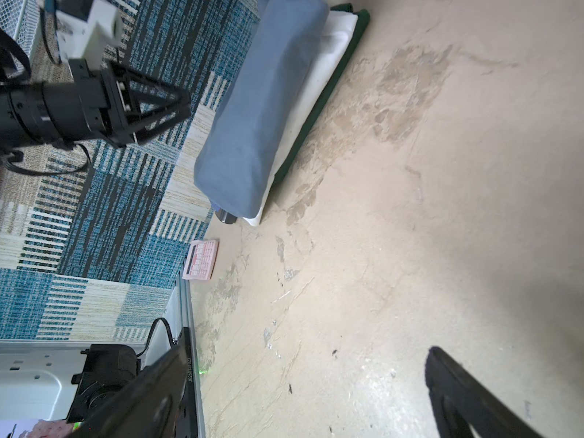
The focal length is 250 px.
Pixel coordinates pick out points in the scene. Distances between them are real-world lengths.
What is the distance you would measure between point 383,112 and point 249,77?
161 millimetres

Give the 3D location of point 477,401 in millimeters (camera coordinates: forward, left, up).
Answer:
(64, -51, -46)

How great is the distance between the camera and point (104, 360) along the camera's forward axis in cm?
37.5

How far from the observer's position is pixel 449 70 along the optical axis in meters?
0.176

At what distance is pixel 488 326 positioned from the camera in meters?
0.121

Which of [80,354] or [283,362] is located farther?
[80,354]

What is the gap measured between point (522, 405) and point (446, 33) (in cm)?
23.3

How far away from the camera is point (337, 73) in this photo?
292mm

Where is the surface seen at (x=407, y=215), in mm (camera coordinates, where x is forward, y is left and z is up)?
(175, -85, 2)

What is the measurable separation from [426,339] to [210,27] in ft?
2.034

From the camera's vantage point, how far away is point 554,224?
110 millimetres

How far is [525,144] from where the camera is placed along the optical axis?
0.127 m

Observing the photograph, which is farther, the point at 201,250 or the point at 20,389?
the point at 201,250

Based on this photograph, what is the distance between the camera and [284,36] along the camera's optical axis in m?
0.252

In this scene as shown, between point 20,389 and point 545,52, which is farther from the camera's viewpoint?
point 20,389

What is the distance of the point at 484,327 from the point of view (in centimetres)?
12.2

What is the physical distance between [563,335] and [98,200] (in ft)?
2.347
